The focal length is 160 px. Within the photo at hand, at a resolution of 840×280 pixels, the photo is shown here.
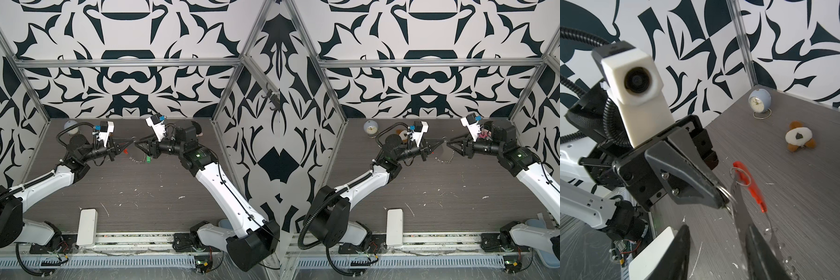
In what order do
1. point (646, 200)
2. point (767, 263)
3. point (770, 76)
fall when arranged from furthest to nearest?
point (770, 76), point (646, 200), point (767, 263)

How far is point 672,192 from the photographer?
16.5 cm

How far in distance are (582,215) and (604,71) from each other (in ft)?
1.475

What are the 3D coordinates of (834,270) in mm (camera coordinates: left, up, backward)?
(-261, -236, -270)

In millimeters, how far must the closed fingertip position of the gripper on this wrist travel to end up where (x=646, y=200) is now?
106

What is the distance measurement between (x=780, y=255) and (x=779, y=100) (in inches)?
21.22

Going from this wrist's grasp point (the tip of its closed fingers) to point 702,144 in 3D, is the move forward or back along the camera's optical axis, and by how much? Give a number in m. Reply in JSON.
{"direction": "forward", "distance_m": 0.108}

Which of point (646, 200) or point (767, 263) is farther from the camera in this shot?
point (646, 200)

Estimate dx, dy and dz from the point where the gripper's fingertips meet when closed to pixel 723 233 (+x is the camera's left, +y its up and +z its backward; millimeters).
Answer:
(-57, -190, -328)

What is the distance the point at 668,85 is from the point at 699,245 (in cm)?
58.4

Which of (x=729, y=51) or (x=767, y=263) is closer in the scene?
(x=767, y=263)

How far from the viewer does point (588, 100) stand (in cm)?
19.7

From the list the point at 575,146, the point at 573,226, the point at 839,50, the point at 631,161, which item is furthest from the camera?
the point at 573,226

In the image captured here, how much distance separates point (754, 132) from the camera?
60.0 centimetres

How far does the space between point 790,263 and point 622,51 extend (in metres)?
0.440

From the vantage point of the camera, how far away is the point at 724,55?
74.4cm

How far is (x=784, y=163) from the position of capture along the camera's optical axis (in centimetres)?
45.6

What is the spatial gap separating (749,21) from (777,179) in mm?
618

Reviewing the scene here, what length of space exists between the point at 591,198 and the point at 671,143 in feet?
1.346

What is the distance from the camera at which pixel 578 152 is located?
291 millimetres

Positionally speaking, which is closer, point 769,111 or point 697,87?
point 769,111

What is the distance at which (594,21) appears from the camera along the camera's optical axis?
0.542 m

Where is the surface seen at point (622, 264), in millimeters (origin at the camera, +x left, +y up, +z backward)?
(228, -353, -499)

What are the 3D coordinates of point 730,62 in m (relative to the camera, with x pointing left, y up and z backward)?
(-0.157, 0.362, -0.771)

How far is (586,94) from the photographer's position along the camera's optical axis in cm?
19.5

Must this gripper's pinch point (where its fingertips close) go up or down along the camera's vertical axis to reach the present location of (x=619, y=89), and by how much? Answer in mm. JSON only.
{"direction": "up", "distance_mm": 86}

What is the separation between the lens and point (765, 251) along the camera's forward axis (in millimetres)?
63
